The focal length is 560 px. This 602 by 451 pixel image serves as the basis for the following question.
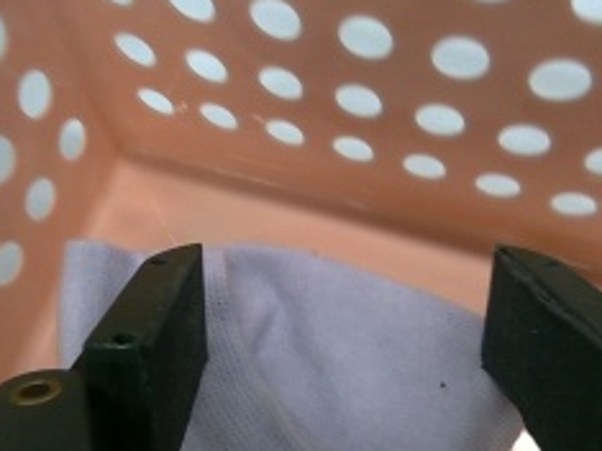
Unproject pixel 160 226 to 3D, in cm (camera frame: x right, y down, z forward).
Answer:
(-3.4, 0.0, 13.4)

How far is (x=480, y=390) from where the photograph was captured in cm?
8.5

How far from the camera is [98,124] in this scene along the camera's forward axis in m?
0.13

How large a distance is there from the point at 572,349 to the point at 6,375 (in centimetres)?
10.9

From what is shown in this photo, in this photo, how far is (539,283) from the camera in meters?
0.08

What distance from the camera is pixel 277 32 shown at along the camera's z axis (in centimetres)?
9.3

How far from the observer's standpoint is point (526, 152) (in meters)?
0.10

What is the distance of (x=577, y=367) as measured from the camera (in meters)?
0.07

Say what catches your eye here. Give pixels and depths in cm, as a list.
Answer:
- lilac cloth [334, 367]: 8.8 cm

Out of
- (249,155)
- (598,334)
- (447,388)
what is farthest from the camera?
(249,155)

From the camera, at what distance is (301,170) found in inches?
5.02

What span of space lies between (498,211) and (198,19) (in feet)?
0.23

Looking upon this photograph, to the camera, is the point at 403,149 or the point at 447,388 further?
the point at 403,149

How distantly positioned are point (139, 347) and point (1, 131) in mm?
59

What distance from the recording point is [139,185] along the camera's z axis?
5.44 inches

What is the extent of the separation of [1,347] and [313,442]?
0.234 ft

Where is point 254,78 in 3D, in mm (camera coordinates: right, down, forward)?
(-9, -27, 105)

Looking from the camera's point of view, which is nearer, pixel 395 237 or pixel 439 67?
pixel 439 67
